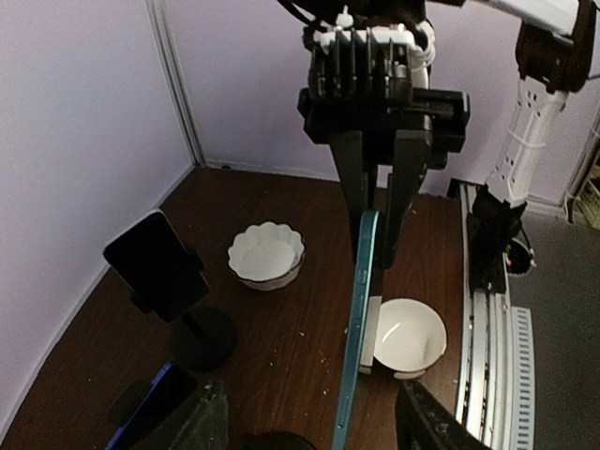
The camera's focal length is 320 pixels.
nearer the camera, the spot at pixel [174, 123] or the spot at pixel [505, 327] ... the spot at pixel [505, 327]
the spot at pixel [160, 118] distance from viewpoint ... 722 mm
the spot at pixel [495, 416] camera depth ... 339 mm
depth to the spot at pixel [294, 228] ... 638 mm
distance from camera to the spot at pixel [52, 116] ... 431 mm
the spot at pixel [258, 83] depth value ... 681 mm
